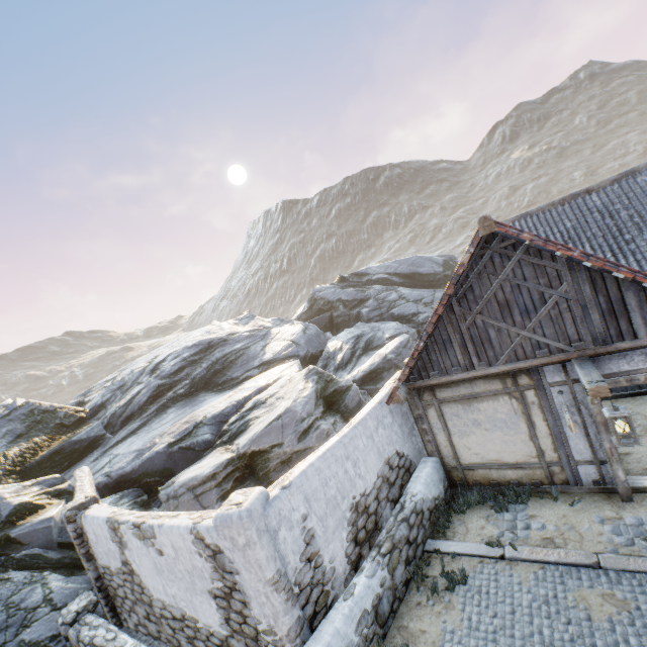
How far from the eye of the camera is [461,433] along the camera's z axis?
7.75 metres

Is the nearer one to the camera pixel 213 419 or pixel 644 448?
pixel 644 448

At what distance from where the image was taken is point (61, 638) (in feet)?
24.6

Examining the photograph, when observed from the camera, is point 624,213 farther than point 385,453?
Yes

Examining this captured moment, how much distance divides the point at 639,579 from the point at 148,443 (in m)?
14.7

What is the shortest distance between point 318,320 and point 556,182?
63.8 meters

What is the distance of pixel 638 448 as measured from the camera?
24.1 feet

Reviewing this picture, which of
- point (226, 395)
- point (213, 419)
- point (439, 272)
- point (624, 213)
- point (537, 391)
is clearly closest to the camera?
point (537, 391)

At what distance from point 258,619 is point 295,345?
14.7 m

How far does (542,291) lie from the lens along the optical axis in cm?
609

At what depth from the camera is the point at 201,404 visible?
50.9 feet

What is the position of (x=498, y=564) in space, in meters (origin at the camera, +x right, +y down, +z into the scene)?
(3.24, 4.45, 5.97)

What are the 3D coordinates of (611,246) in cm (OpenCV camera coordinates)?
(869, -234, 977)

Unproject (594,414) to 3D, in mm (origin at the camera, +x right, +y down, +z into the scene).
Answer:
(5133, 1730, 6117)

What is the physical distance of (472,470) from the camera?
784cm

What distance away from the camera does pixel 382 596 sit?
5676 millimetres

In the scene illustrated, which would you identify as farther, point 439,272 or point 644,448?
point 439,272

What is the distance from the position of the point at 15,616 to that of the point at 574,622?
11.7 metres

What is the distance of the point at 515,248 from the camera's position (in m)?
6.12

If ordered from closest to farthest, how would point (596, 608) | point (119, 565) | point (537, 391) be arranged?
point (596, 608) < point (537, 391) < point (119, 565)

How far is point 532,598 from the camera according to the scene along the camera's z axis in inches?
205

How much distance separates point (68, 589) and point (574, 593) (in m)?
11.3

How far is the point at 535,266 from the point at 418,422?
446 centimetres
